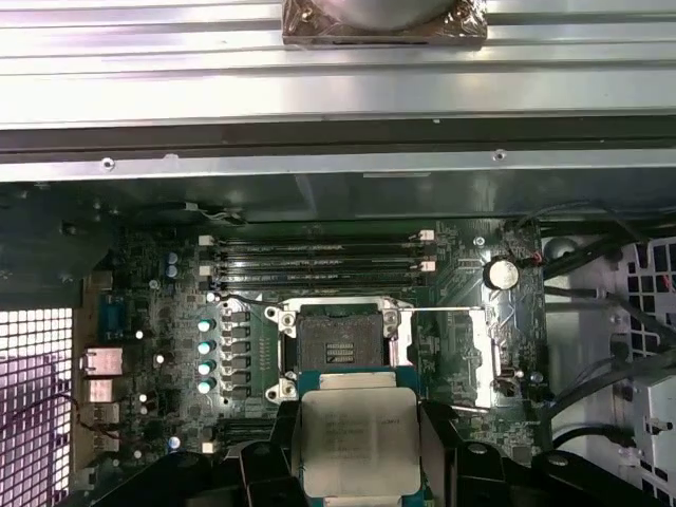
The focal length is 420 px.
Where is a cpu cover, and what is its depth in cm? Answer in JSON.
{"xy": [313, 21], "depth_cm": 32.1}
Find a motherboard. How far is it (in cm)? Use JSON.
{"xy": [393, 293], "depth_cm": 29.1}
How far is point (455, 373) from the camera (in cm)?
28.6
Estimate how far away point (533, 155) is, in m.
0.15
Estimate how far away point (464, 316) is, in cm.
29.0
